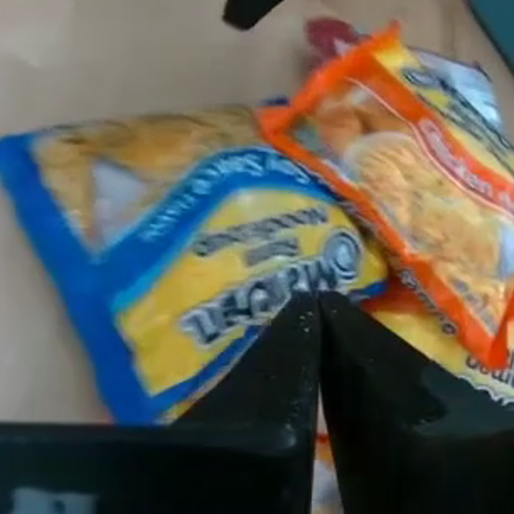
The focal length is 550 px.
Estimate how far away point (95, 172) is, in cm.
20.5
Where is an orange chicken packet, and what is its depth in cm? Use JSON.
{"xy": [428, 174], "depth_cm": 24.1}
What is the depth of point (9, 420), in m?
0.181
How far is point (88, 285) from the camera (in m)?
0.191
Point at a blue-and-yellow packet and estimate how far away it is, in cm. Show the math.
Pixel: (184, 226)
Endpoints: (60, 290), (307, 174)
Size in the image = √((307 − 60)² + (290 − 174)²) = 273 px
True size ≈ 10.6 cm
Depth = focal length × true size / size in the image = 550 × 10.6 / 273 = 21.4 cm
